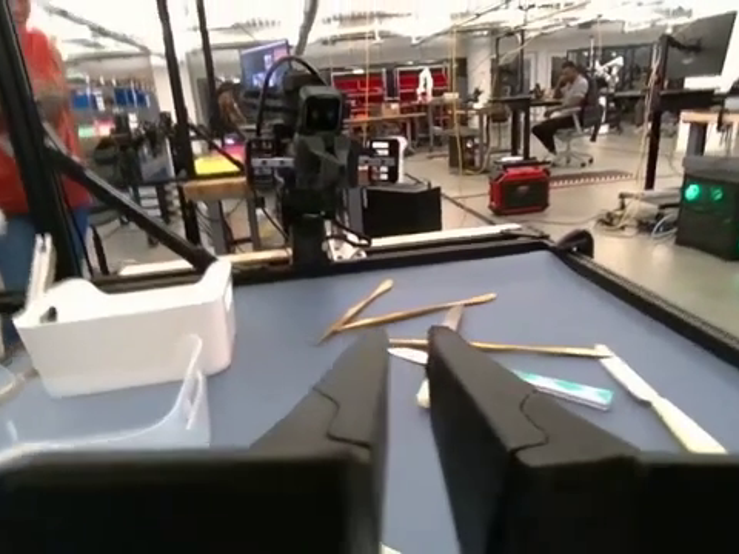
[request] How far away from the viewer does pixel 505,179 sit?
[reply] approx. 4357mm
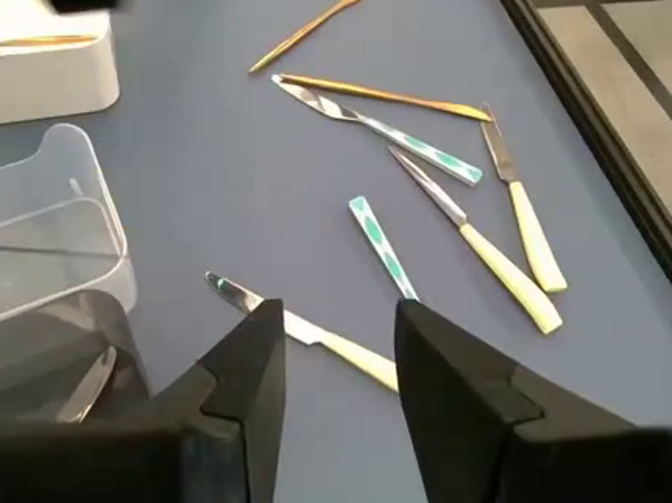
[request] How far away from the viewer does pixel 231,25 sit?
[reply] approx. 557mm
